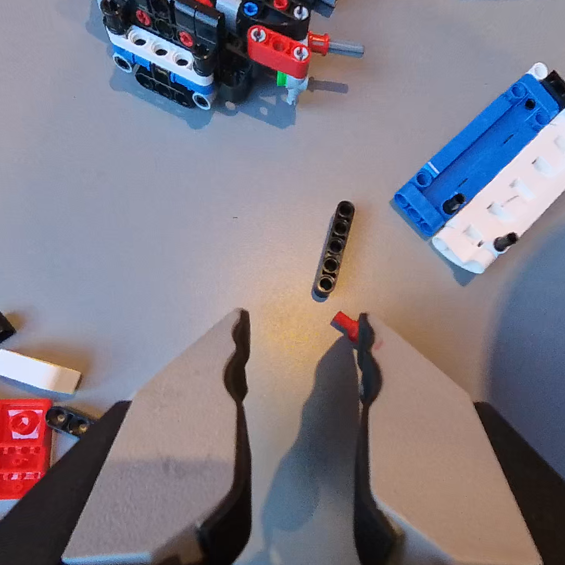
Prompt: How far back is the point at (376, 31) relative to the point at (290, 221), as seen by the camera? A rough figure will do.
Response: Approximately 3 centimeters.

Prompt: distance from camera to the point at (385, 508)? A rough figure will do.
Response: Approximately 6 centimeters.

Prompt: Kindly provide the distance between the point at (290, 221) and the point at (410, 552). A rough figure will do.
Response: Approximately 14 centimeters.

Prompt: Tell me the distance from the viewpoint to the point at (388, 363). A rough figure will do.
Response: Approximately 10 centimeters.

